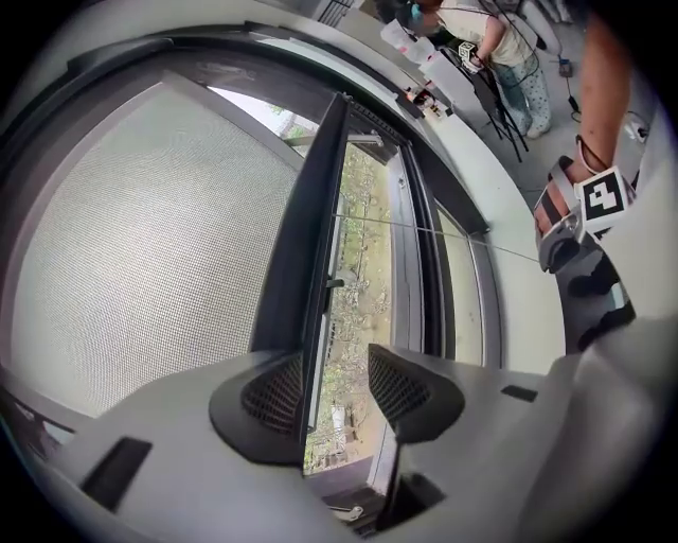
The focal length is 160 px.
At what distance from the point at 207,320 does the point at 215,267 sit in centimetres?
10.9

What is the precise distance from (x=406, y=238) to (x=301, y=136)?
1.440ft

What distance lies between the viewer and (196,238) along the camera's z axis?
0.261 meters

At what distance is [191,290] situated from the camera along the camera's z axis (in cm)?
24.2

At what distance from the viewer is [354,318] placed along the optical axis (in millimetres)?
1594

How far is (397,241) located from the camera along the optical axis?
1.139 ft

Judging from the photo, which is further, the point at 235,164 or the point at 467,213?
the point at 467,213

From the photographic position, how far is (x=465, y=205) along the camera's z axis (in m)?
0.571

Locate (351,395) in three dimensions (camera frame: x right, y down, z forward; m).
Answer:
(0.134, 1.187, 1.290)

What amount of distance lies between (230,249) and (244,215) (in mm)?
94

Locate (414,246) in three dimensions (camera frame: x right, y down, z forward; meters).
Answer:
(0.137, -0.041, 0.265)

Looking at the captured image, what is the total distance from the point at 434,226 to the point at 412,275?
4.10 inches

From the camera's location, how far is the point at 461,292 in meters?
0.651

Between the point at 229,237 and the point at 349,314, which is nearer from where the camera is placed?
the point at 229,237

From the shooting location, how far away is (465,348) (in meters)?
0.631

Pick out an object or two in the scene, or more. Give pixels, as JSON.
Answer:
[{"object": "bar", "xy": [313, 211]}]

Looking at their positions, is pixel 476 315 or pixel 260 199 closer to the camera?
pixel 260 199

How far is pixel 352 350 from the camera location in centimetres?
146.0
